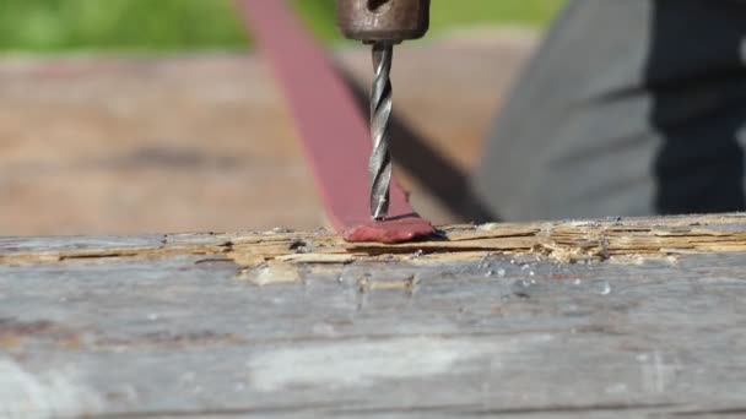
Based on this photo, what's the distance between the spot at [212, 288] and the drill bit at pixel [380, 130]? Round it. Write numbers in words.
eight centimetres
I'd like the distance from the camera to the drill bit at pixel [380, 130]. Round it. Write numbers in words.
fifty-three centimetres
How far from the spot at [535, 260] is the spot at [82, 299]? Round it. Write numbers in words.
thirteen centimetres
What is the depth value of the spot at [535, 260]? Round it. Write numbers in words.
fifty-one centimetres
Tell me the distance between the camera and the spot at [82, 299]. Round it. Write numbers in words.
forty-eight centimetres
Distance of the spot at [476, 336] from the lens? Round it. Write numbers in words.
forty-seven centimetres
